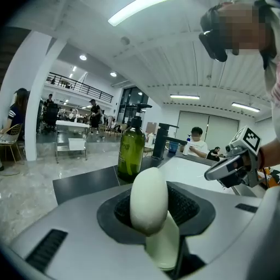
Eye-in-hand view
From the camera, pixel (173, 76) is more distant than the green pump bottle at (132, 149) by 2.0m.
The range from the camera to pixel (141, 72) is 2.5m.
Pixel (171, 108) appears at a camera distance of 4.6m.
